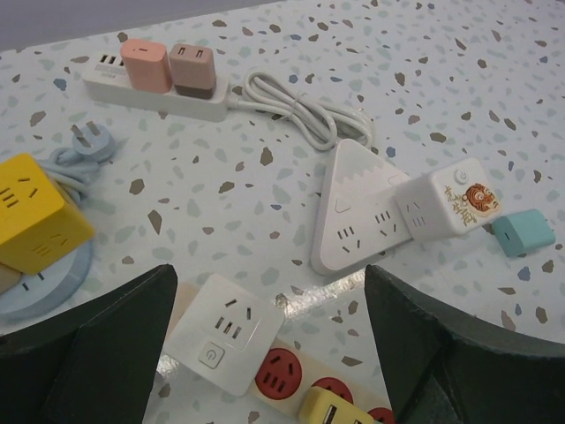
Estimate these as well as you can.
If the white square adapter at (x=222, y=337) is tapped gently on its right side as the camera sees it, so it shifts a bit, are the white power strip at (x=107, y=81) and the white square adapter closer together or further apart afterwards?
closer together
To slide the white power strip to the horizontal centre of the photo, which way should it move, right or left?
right
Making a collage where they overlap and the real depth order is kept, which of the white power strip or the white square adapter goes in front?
the white square adapter
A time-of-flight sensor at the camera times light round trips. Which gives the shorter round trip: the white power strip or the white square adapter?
the white square adapter
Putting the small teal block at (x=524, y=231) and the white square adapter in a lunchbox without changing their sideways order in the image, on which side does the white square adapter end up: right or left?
left
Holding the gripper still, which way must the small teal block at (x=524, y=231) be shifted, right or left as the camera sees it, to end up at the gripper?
left
